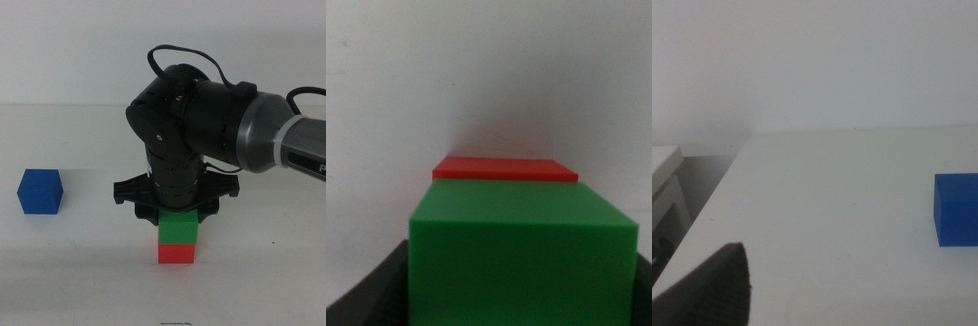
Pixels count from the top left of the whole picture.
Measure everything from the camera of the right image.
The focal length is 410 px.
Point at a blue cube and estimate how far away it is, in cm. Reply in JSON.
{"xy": [965, 210], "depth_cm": 36.6}
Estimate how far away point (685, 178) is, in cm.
70.7
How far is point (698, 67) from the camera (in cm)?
61.3
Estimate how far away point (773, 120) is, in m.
0.652
